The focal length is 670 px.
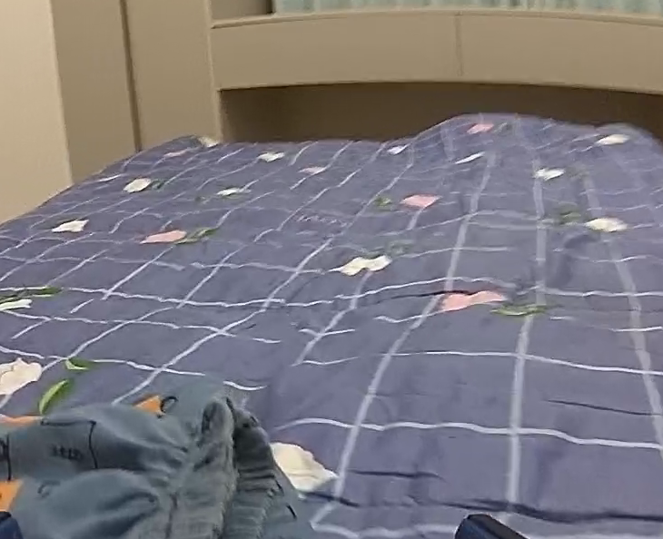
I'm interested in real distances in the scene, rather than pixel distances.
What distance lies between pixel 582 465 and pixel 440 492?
60 millimetres

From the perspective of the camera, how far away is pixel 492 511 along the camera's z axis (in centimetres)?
22.3

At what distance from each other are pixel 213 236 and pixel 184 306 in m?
0.180

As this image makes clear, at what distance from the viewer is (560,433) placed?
0.264m

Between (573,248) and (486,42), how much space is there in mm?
1316

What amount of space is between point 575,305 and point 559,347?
0.092 meters

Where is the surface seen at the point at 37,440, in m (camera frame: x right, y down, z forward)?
(-0.105, 0.060, 0.220)

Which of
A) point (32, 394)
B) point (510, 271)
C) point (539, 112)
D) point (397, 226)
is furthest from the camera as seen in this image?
point (539, 112)

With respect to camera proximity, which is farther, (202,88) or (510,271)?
(202,88)

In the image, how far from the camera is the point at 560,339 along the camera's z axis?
35.1cm

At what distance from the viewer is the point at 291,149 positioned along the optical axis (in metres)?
1.274

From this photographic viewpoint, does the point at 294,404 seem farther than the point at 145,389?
No

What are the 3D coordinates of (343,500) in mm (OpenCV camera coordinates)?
(6, 83, 234)

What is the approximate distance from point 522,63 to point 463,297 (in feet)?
4.724

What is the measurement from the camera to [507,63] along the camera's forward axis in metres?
1.691

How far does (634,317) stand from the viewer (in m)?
0.394

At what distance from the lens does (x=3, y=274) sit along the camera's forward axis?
22.57 inches

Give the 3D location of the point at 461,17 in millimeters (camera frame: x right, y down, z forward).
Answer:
(357, -671, 1684)

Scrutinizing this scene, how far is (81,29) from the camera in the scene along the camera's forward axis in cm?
192.9

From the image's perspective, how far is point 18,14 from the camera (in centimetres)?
178.9

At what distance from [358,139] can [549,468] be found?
1820mm

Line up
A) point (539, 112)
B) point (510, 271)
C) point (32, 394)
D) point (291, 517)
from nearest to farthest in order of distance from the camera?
point (291, 517) < point (32, 394) < point (510, 271) < point (539, 112)

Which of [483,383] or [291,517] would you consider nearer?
[291,517]
